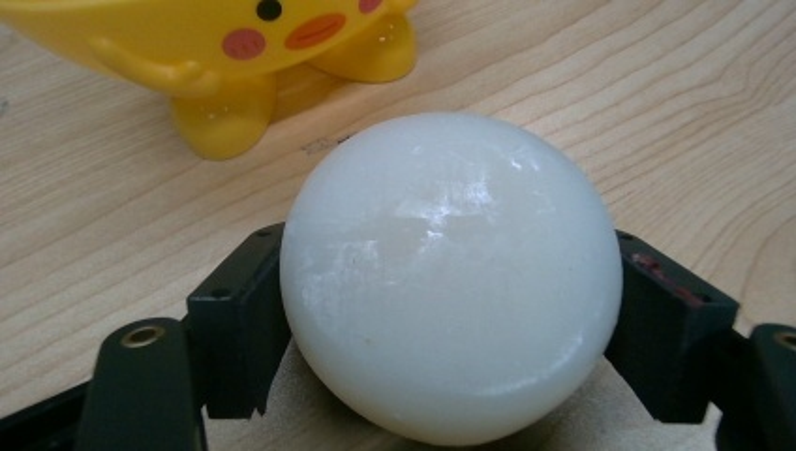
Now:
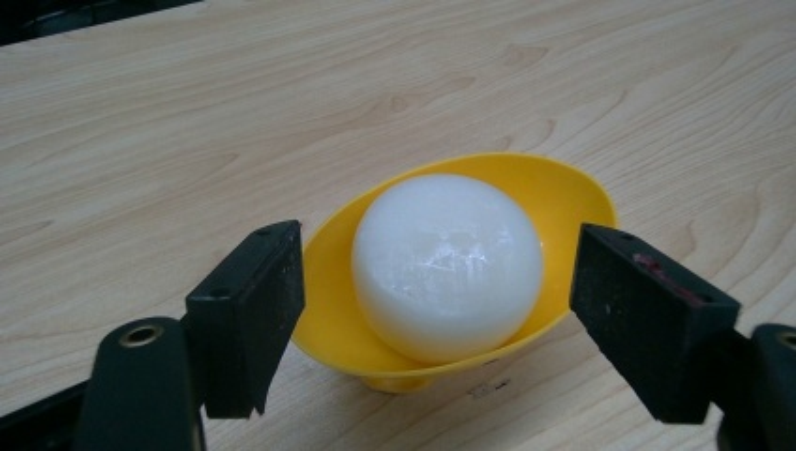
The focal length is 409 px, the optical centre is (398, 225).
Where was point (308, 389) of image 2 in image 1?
[100, 157]
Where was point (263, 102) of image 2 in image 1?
out of view
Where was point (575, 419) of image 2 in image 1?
hidden
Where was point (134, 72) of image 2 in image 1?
out of view
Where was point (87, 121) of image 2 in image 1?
out of view
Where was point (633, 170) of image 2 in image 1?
out of view
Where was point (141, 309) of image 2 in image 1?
out of view
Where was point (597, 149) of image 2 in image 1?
out of view
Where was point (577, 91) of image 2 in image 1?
out of view
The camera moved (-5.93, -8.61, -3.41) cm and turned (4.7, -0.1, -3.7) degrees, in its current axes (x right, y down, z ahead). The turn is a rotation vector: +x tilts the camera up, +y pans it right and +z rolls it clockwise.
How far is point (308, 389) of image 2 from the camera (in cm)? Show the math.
Same point in image 1: (100, 157)
Lens distortion: small
Corrected for the turn = (100, 157) rotated by (-4.7, 0.1, 3.7) degrees = (109, 172)
Disparity in y = 172 - 389 = -217 px
Pixels from centre = 172 - 225 = -53 px
Depth = (focal length * move down - pixels from centre * move ahead) / disparity = (409 * (-8.61) - (-53) * (-3.41)) / (-217) = (-3521.49 - 180.73) / (-217) = -3702.22 / (-217) = 17.1 cm
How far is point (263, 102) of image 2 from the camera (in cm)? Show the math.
Same point in image 1: out of view, so can't triangulate
Depth: about 26.3 cm
